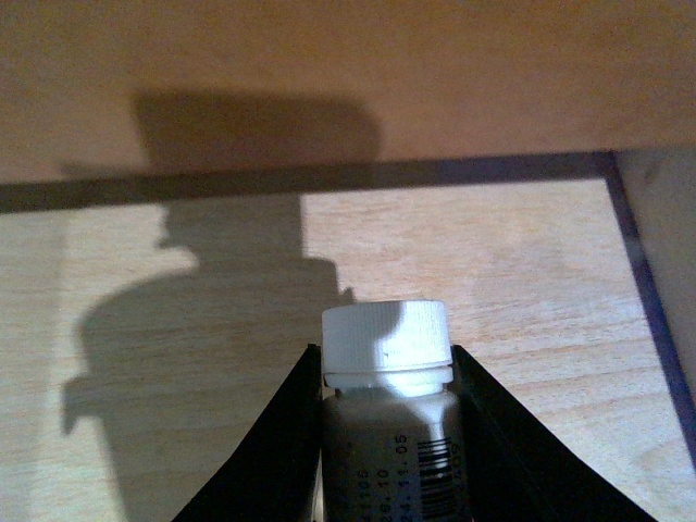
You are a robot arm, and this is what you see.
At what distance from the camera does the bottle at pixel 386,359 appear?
8.1cm

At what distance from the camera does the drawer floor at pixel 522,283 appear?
20.6cm

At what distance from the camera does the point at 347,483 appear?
7.7cm

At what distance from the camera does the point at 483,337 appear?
19.6cm

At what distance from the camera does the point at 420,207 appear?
21.6cm

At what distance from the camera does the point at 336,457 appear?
8.0cm

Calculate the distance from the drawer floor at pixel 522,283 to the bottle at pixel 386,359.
14.6cm

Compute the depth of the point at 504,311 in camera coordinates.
20.1cm

